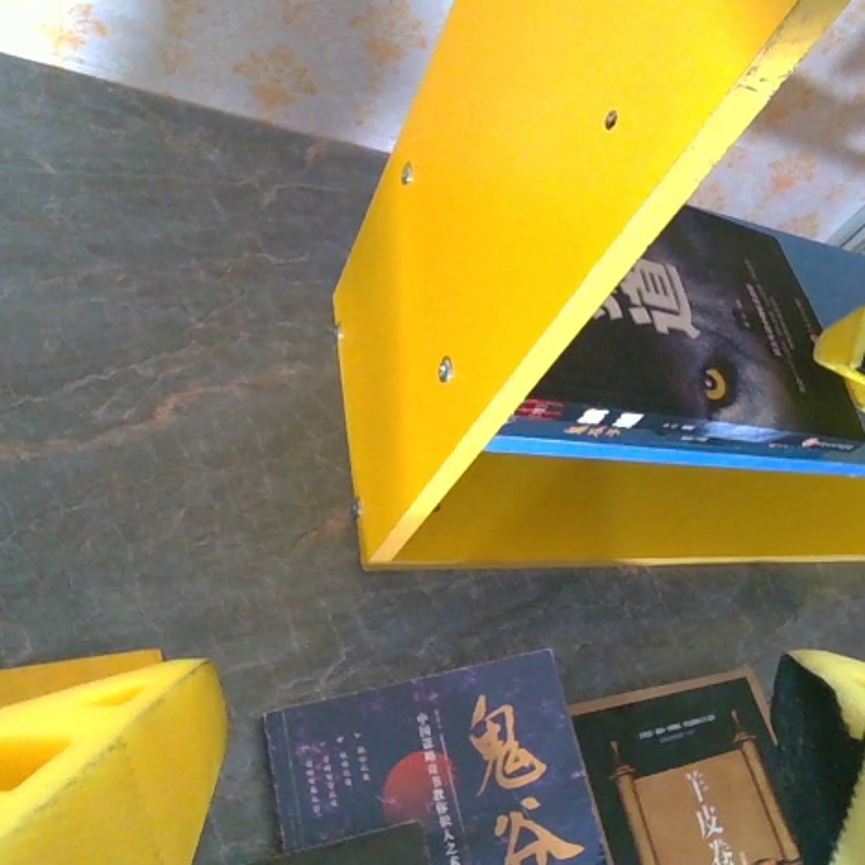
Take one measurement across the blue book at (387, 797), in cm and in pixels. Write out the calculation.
True size ≈ 14.6 cm
Edge pixels: (279, 821), (579, 755)
Size in the image = √((579 − 279)² + (821 − 755)²) = 307 px
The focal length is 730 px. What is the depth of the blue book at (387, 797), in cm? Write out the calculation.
Depth = focal length × true size / size in the image = 730 × 14.6 / 307 = 34.7 cm
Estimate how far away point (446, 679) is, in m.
0.361
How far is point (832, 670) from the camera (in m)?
0.083
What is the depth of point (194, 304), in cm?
44.7
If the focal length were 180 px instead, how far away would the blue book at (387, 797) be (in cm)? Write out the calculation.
Depth = focal length × true size / size in the image = 180 × 14.6 / 307 = 8.6 cm
